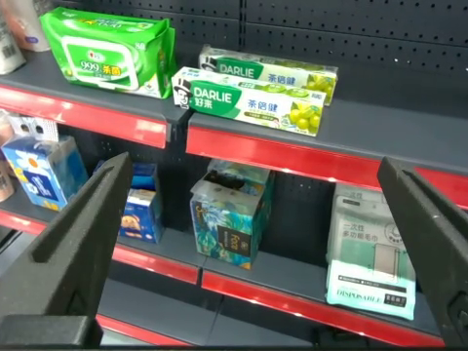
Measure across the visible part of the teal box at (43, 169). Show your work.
Physical size ≈ 15.1 cm
Opposite edges: (21, 182), (77, 151)
Apparent size = √((77 - 21)² + (182 - 151)²) = 64 px
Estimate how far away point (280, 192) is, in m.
0.814
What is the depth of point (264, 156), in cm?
43.2
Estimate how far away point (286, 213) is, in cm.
80.9
